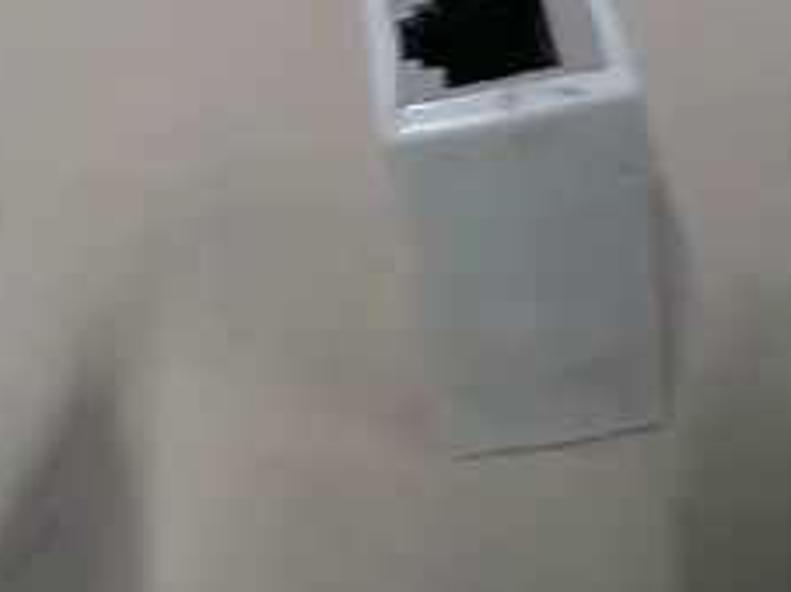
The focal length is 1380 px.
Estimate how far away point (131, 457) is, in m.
0.120
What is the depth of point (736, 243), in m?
0.122
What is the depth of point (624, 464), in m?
0.108
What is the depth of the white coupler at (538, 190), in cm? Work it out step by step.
Actual size ≈ 1.7 cm
Edges: (403, 221), (652, 166)
Size in pixels = sqrt((652 - 403)^2 + (221 - 166)^2) = 255 px
Depth = focal length * actual size / size in pixels = 1380 * 1.7 / 255 = 9.2 cm
